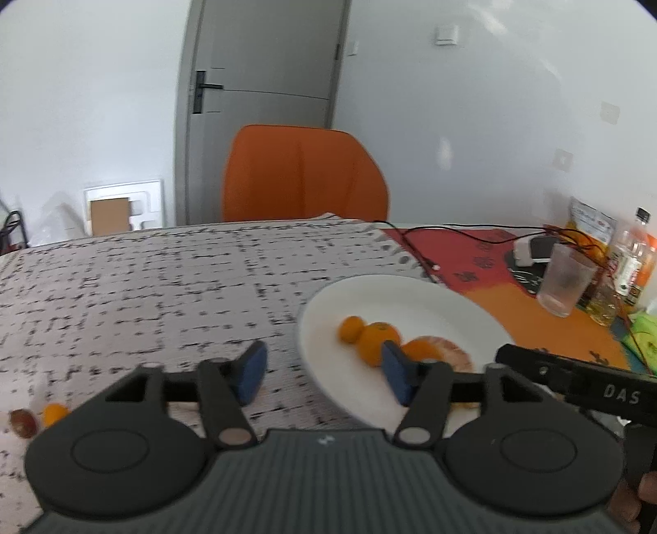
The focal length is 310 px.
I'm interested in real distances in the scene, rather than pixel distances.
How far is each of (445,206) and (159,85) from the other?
56.98 inches

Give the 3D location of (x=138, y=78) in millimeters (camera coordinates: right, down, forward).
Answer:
(-934, -978, 1072)

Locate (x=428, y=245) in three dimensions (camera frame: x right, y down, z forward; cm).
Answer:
(19.0, -5.4, 54.6)

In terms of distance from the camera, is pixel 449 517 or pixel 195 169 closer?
pixel 449 517

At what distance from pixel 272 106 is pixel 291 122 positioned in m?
0.150

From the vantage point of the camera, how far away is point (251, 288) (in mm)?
331

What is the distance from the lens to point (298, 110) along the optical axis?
1.529 m

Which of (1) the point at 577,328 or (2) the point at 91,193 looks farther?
(2) the point at 91,193

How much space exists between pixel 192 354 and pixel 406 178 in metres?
1.110

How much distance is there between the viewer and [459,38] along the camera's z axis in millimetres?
750

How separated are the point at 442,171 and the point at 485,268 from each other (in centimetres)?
60.1

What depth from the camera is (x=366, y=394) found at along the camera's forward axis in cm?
22.5

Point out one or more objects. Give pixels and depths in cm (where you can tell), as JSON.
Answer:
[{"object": "orange chair", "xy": [304, 173], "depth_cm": 79.1}, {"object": "dark fruit", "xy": [23, 423]}, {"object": "glass", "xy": [567, 284]}, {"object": "white plate", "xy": [431, 296], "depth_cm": 31.8}]

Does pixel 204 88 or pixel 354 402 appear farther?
pixel 204 88

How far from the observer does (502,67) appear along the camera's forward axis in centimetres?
65.2

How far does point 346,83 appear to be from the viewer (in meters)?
1.441

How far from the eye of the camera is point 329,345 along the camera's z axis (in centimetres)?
25.8

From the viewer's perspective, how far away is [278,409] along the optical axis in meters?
0.207
